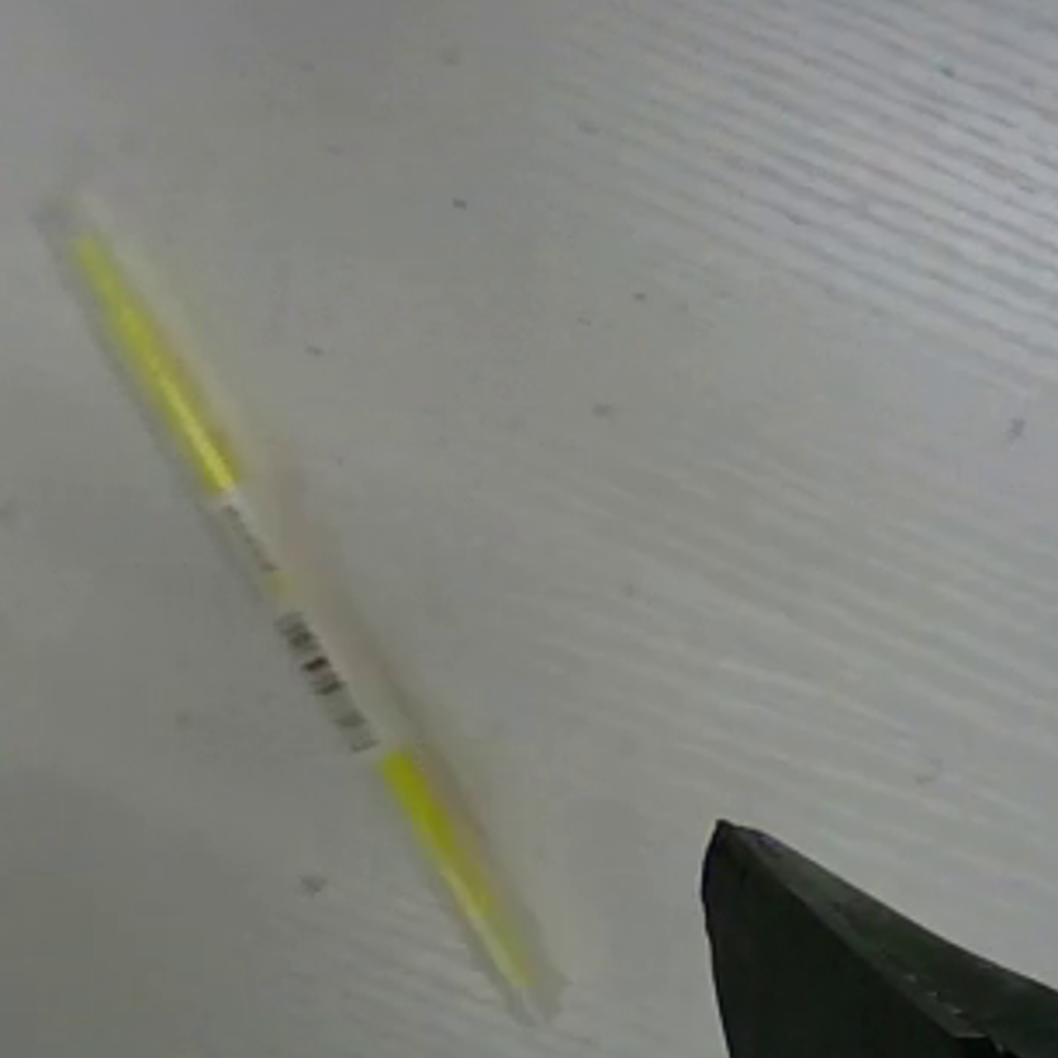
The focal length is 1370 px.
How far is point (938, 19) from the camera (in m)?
0.192
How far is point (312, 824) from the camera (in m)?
0.231
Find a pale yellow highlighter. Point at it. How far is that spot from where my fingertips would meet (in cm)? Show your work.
Where the fingertips would meet: pixel (328, 867), depth ≈ 14.9 cm
Pale yellow highlighter: pixel (364, 713), depth ≈ 22.3 cm
Forward = object depth - fingertip depth = 22.3 - 14.9 = 7.4 cm
Right of the fingertips ≈ 0.3 cm
Down from the fingertips ≈ -1.5 cm
Total distance = sqrt(forward^2 + right^2 + down^2) = sqrt(7.4^2 + 0.3^2 + (-1.5)^2) = 7.6 cm
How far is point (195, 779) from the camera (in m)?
0.232
